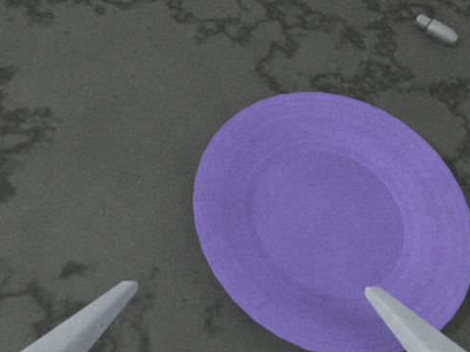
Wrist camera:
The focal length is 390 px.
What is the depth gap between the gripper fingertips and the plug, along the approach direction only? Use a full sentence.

The axial distance from the jaws to the plug is 0.266 m.

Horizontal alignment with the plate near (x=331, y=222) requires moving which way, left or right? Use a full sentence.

For alignment with the plate, the direction of travel is right.

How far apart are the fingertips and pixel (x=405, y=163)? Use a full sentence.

Pixel (x=405, y=163) lies roughly 0.208 m from the fingertips.

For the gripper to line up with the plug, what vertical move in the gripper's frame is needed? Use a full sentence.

In the end effector frame, the vertical misalignment between the approach axis and the plug is 0.173 m up.

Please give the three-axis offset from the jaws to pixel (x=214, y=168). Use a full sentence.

Seen from the gripper's frame, the fingertips reach pixel (x=214, y=168) by moving 0.025 m to the left, 0.044 m up and 0.121 m forward.

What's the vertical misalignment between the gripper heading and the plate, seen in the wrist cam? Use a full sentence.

According to the wrist camera, the plate sits relative to the claw's center line at 0.005 m up.

